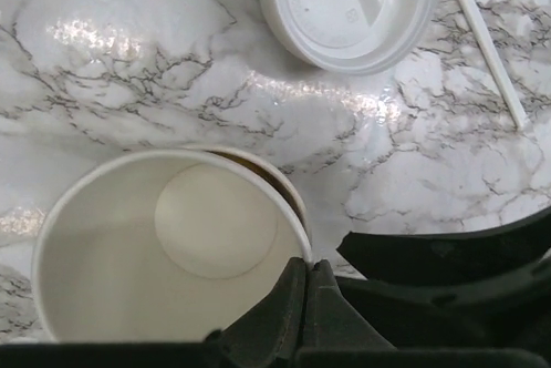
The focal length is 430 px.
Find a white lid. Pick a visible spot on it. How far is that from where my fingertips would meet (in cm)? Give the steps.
Where the fingertips would meet: at (310, 269), depth ~ 14.9 cm
White lid: at (350, 7), depth ~ 23.1 cm
Ahead = object depth - fingertip depth = 23.1 - 14.9 = 8.2 cm
Right of the fingertips ~ 1.7 cm
Down from the fingertips ~ -13.0 cm
Distance = sqrt(ahead**2 + right**2 + down**2) = sqrt(8.2**2 + 1.7**2 + (-13.0)**2) = 15.5 cm
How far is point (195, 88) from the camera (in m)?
0.251
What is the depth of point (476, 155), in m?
0.348
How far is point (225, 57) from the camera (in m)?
0.253
